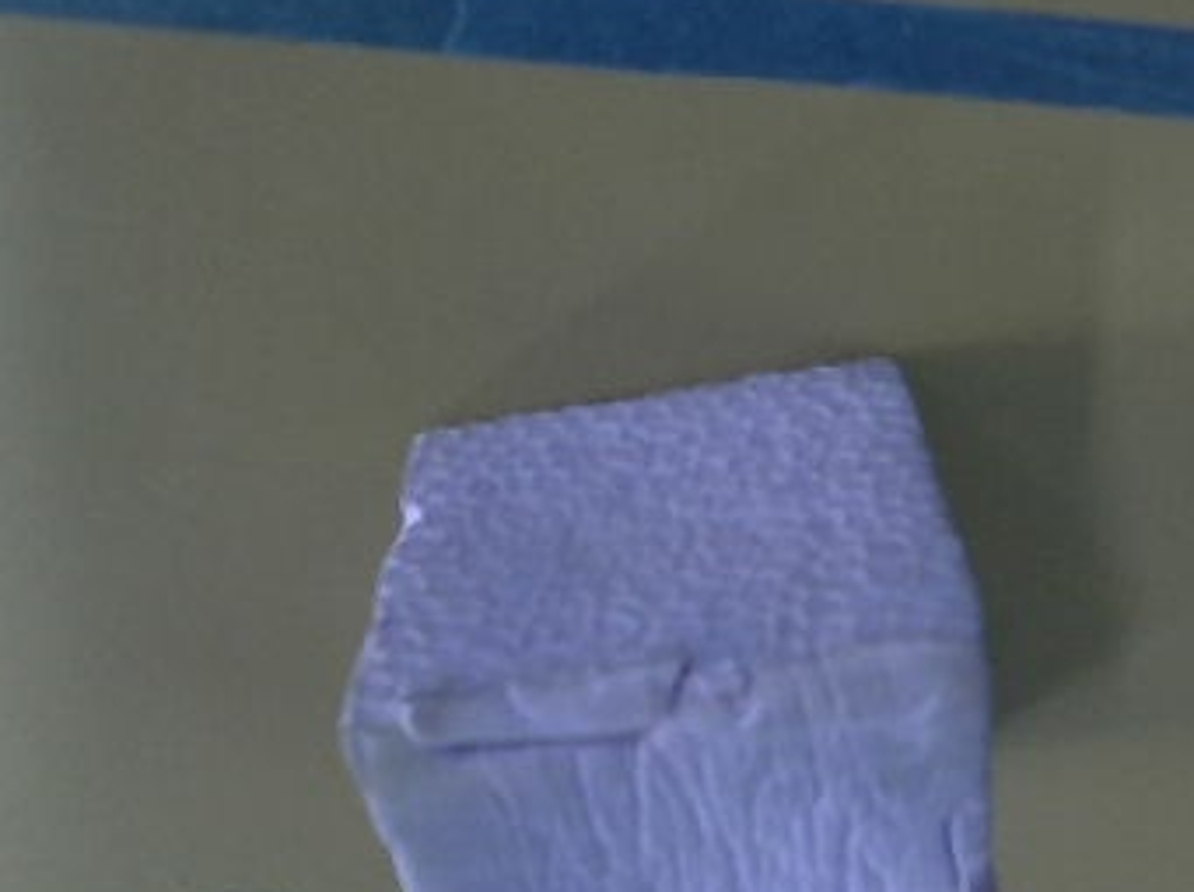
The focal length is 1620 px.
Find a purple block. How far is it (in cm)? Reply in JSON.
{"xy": [663, 732], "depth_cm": 14.3}
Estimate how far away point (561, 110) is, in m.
0.179
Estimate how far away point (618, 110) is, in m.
0.179
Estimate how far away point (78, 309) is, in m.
0.188
